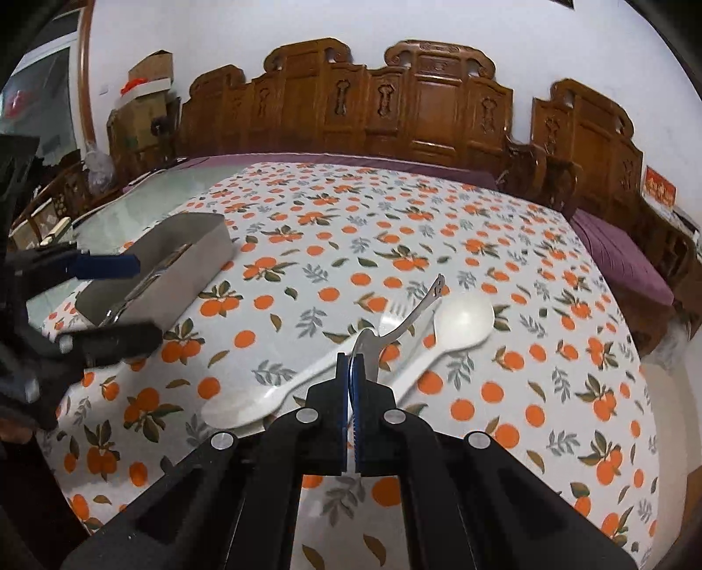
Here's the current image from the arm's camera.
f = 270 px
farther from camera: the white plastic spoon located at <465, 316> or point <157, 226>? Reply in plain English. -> Comparing how far the white plastic spoon located at <465, 316> and point <157, 226> are from the camera, the farther is point <157, 226>.
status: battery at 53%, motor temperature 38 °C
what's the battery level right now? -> the battery is at 53%.
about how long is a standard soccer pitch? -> around 105 metres
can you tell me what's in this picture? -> a gripper holds a shiny metal utensil over a table with a fruit-print cloth, white plastic utensils and a metal tray, with carved wooden seats behind it.
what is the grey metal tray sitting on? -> the table with the printed cloth
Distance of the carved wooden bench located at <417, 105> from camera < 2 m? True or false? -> True
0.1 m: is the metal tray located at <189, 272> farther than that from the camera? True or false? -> True
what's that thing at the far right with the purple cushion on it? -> a carved wooden chair
